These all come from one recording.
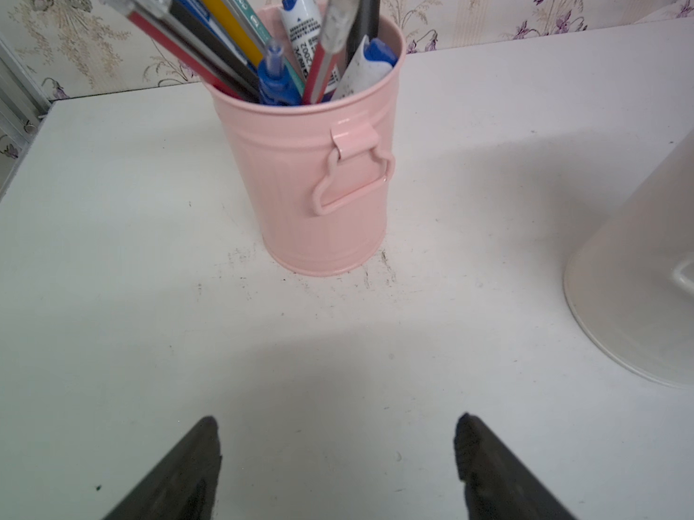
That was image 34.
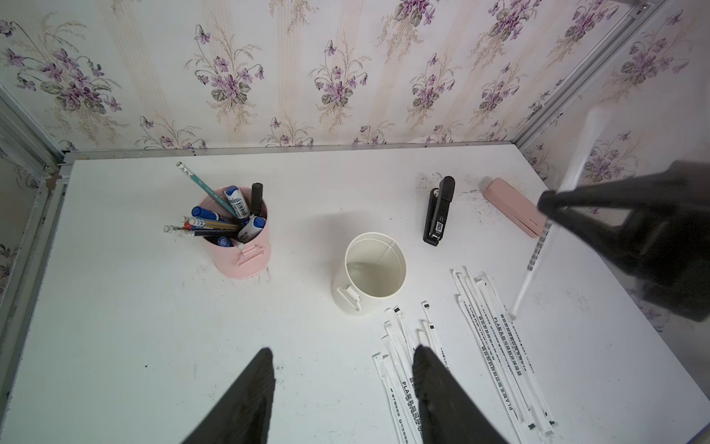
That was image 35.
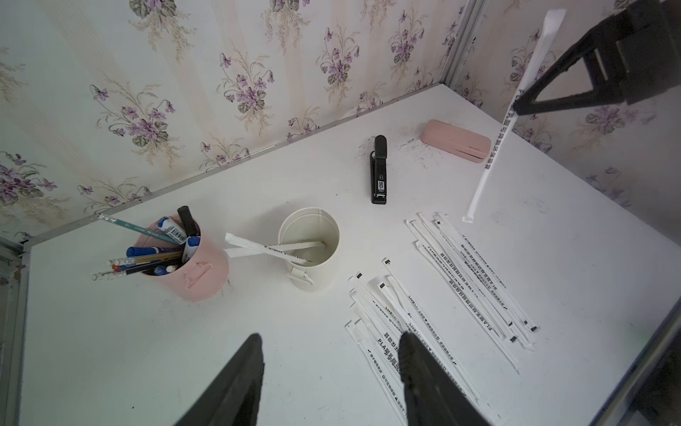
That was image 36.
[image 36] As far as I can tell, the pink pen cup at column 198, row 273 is thirty-five centimetres from the camera.
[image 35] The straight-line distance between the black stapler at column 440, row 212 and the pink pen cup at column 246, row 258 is thirty-nine centimetres.
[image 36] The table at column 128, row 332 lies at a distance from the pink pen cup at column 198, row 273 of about sixteen centimetres.
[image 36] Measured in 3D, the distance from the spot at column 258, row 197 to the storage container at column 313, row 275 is twenty-five centimetres.
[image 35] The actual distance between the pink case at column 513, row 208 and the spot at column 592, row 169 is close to thirty centimetres.
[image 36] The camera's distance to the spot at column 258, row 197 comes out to fifty-three centimetres.
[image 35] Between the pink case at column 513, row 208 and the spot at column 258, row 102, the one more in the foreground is the spot at column 258, row 102.
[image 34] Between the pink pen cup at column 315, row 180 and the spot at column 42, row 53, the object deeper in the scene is the spot at column 42, row 53.
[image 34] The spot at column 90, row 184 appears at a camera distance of twenty-seven centimetres.
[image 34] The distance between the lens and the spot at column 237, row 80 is twelve centimetres.
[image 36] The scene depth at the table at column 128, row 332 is thirty-eight centimetres.
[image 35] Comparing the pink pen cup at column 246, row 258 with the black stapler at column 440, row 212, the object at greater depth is the black stapler.
